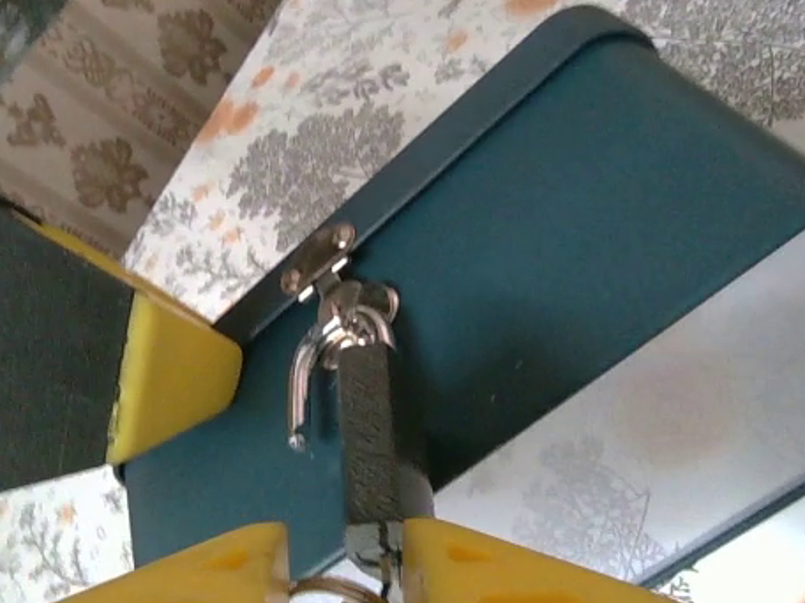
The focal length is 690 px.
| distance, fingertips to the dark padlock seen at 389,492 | 1.6 cm |
